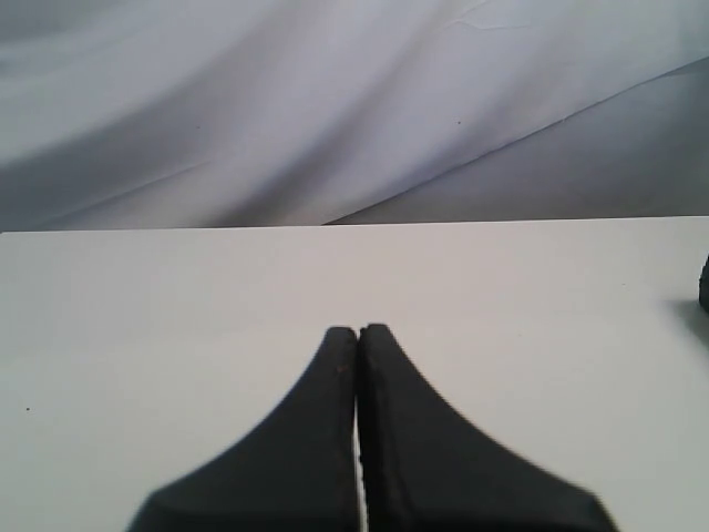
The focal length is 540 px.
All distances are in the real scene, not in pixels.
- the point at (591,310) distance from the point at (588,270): 7.9 centimeters.
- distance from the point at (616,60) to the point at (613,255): 44.8 centimeters.
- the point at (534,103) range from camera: 92.0 centimeters.
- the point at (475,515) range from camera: 5.2 centimeters.
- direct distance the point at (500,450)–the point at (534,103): 93.3 centimeters.
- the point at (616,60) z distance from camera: 89.7 centimeters.
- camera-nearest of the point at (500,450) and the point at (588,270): The point at (500,450).
